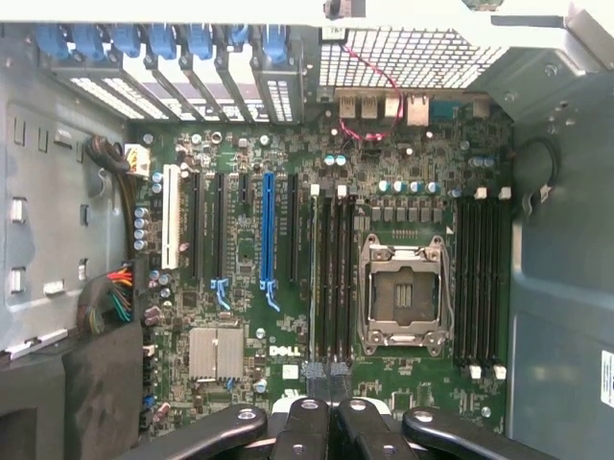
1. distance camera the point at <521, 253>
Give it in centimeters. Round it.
Depth: 32cm.
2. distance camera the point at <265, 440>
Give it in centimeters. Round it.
Depth: 9cm.
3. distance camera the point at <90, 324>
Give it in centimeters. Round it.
Depth: 26cm.
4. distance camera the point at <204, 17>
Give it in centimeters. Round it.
Depth: 17cm.
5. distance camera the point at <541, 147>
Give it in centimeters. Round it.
Depth: 28cm.
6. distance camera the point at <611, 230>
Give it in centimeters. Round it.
Depth: 22cm.
